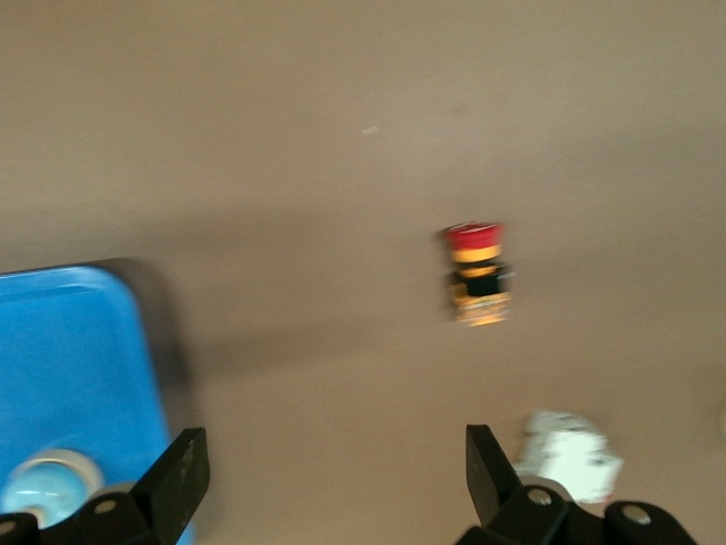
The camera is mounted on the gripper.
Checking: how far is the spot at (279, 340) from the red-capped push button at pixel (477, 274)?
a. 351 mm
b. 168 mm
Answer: b
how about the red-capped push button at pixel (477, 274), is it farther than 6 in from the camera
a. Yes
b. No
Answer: a
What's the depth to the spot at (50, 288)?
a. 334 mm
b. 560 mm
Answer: a
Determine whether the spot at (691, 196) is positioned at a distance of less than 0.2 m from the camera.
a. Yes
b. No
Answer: b
